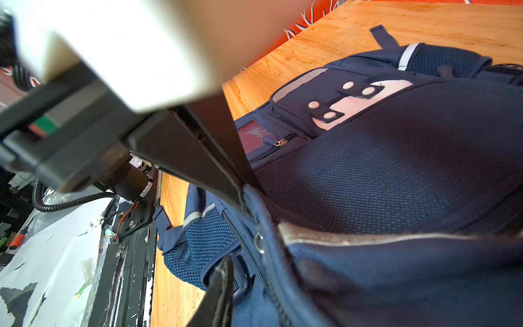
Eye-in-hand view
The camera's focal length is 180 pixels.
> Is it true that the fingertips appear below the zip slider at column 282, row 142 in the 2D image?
Yes.
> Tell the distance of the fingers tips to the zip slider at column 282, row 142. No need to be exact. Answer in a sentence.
Distance from the claw tips to the zip slider at column 282, row 142 is estimated at 0.15 metres.
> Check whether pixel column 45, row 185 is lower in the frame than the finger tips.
No.
